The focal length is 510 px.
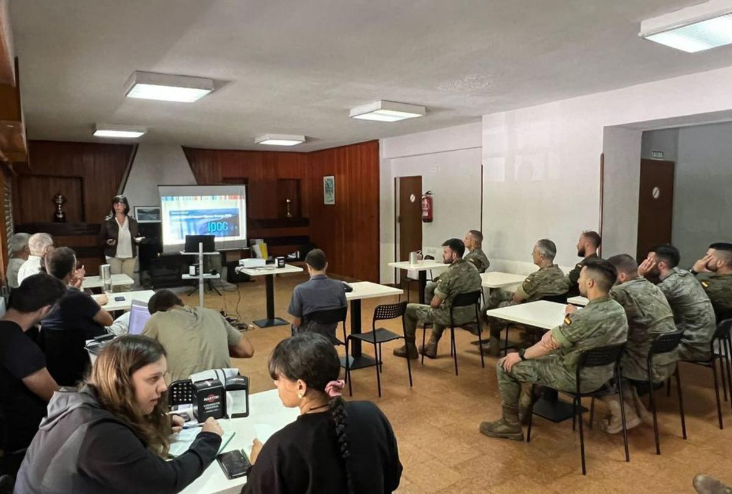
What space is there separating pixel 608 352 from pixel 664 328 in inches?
27.7

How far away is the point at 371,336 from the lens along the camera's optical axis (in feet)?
14.1

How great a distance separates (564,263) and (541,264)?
947 millimetres

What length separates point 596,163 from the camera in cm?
544

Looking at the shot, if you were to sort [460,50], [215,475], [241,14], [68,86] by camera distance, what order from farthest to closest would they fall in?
1. [68,86]
2. [460,50]
3. [241,14]
4. [215,475]

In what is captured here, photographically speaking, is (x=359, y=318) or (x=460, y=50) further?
(x=359, y=318)

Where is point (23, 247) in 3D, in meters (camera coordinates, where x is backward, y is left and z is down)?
(-4.91, 3.32, 0.01)

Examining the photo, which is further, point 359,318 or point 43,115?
point 43,115

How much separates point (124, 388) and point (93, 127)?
6.97 m

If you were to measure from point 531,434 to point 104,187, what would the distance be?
28.9ft

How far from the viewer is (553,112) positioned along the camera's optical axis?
5816mm

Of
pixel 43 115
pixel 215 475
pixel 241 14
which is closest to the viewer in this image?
pixel 215 475

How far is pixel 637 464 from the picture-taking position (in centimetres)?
309

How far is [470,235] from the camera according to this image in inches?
242

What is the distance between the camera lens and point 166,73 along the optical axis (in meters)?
4.27

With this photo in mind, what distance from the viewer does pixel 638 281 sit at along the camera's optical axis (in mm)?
3543

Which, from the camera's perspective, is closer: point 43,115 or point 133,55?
point 133,55

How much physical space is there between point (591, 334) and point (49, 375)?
287 cm

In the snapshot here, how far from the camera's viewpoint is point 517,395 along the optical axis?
3.44 metres

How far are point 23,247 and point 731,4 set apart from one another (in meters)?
5.91

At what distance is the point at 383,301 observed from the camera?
7.95 m

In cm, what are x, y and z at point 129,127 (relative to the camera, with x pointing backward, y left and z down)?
(-724, 338, -170)

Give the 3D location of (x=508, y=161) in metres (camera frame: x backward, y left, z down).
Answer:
(-6.42, -1.81, -1.08)
